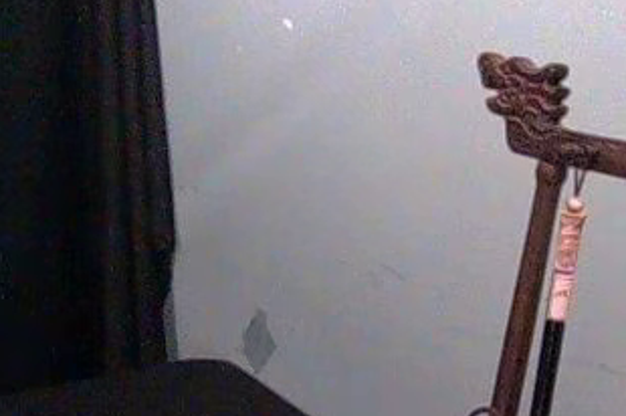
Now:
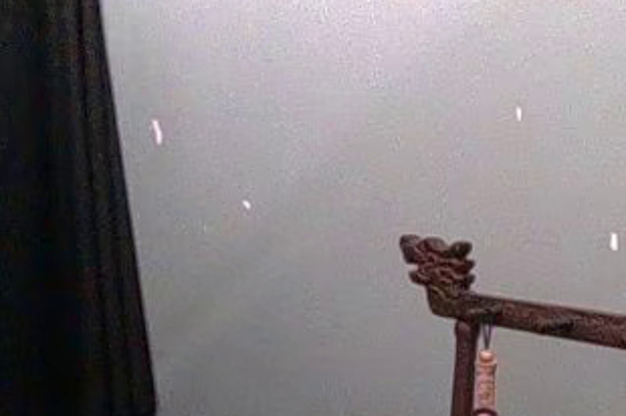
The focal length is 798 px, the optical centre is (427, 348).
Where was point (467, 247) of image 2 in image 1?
[563, 71]
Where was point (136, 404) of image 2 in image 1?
[154, 239]
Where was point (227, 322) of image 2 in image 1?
[256, 156]
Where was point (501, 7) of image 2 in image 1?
out of view
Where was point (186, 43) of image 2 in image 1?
out of view
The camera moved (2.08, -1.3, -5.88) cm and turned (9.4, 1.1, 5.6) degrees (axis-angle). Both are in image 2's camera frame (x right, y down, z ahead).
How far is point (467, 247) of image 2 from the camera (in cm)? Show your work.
Same point in image 1: (563, 71)
Lens distortion: small
Without the rotation = (563, 71) rotated by (-9.4, -1.1, -5.6) degrees = (522, 201)
Shift in x = 522 − 467 = 55 px
Pixels from centre = 522 − 427 = 95 px
Depth = (focal length × move right − pixels from centre × move ahead) / shift = (798 × 2.08 − 95 × (-5.88)) / 55 = (1659.84 − (-558.6)) / 55 = 2218.44 / 55 = 40.3 cm
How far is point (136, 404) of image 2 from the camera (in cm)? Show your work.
Same point in image 1: (154, 239)
Lens distortion: small
Without the rotation = (154, 239) rotated by (-9.4, -1.1, -5.6) degrees = (136, 398)
Shift in y = 398 − 404 = -6 px, too small to triangulate
Estimated depth ≈ 100.4 cm
